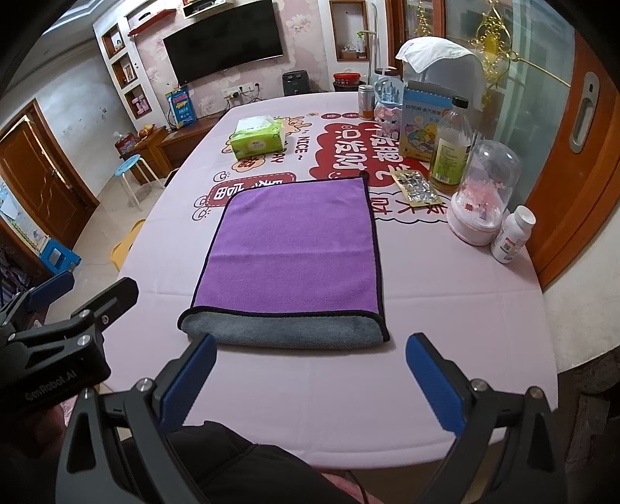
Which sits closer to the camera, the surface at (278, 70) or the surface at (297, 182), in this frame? surface at (297, 182)
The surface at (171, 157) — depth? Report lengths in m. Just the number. 2.072
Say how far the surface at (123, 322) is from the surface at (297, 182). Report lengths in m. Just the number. 0.473
